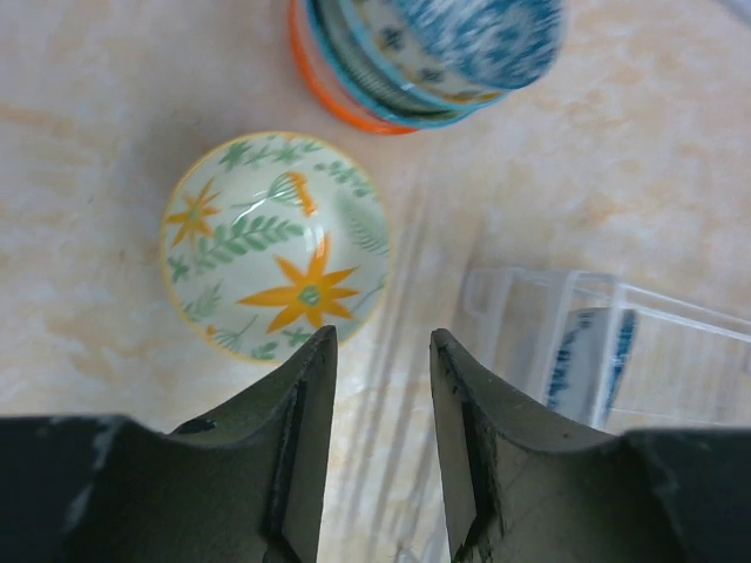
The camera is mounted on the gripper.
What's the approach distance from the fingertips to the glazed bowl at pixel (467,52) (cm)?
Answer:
Something like 17 cm.
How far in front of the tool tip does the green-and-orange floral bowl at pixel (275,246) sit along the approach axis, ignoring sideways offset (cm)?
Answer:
11 cm in the pointing direction.
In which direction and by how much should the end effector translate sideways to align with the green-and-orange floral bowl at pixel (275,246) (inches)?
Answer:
Probably 3 in left.
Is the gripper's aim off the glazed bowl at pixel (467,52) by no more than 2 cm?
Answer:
no
